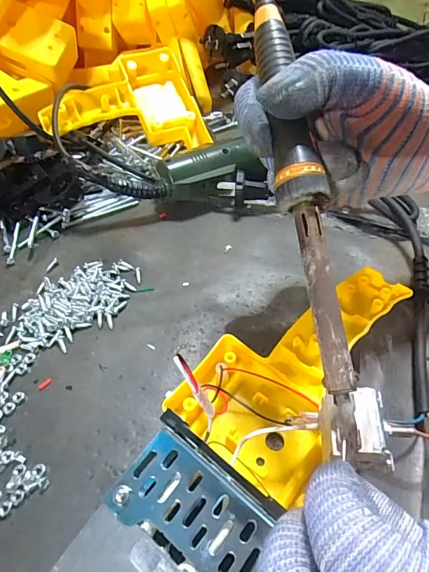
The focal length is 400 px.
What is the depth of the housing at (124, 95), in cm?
41.9
